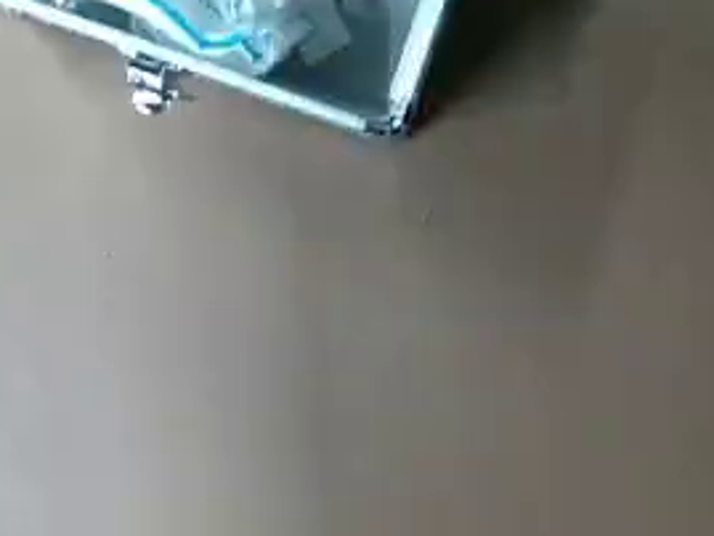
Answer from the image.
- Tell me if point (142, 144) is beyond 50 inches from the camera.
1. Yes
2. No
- 2
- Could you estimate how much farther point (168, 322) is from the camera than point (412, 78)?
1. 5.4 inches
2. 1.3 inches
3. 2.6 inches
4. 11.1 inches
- 1
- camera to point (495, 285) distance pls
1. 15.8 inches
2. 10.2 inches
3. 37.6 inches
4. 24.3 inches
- 4
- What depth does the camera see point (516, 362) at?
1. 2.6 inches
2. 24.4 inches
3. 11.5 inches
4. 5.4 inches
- 2
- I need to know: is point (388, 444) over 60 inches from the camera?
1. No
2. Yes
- 1
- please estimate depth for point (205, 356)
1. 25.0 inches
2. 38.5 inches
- 1
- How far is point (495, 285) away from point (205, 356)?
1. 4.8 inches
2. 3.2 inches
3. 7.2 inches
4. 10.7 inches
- 3
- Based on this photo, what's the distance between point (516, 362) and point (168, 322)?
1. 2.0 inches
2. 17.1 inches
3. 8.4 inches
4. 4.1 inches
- 3
